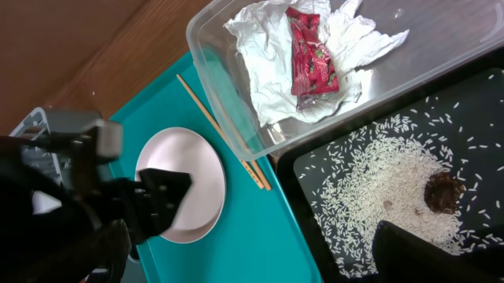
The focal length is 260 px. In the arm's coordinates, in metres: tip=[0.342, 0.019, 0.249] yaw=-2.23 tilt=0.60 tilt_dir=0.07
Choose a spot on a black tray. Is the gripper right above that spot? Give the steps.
Black tray: at (483, 65)
Going straight down, the gripper lands at: (333, 170)
Offset right in the picture ≈ 0.149 m
Offset up in the picture ≈ 0.115 m
Picture right, in the arm's axes = (cos(yaw), sin(yaw)) = (cos(-2.23), sin(-2.23)) = (-0.612, -0.790)
Picture up, in the arm's axes = (-sin(yaw), cos(yaw)) = (0.790, -0.612)
Move = offset right × picture right + offset up × picture up = 0.149 × (-0.612, -0.790) + 0.115 × (0.790, -0.612) = (0.000, -0.188) m
New position = tip + move = (0.342, 0.019) + (0.000, -0.188) = (0.342, -0.169) m
Distance to move = √(0.000² + (-0.188)²) = 0.188 m
Lined up (within 0.02 m)? 0.188 ≥ 0.02, so no
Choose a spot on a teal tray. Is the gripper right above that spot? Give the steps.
Teal tray: at (253, 250)
Going straight down, the gripper lands at: (333, 170)
Offset right in the picture ≈ -0.111 m
Offset up in the picture ≈ -0.123 m
Picture right, in the arm's axes = (cos(yaw), sin(yaw)) = (cos(-2.23), sin(-2.23)) = (-0.612, -0.790)
Picture up, in the arm's axes = (-sin(yaw), cos(yaw)) = (0.790, -0.612)
Move = offset right × picture right + offset up × picture up = -0.111 × (-0.612, -0.790) + (-0.123) × (0.790, -0.612) = (-0.029, 0.163) m
New position = tip + move = (0.342, 0.019) + (-0.029, 0.163) = (0.313, 0.182) m
Distance to move = √((-0.029)² + 0.163²) = 0.166 m
Lined up (within 0.02 m)? 0.166 ≥ 0.02, so no
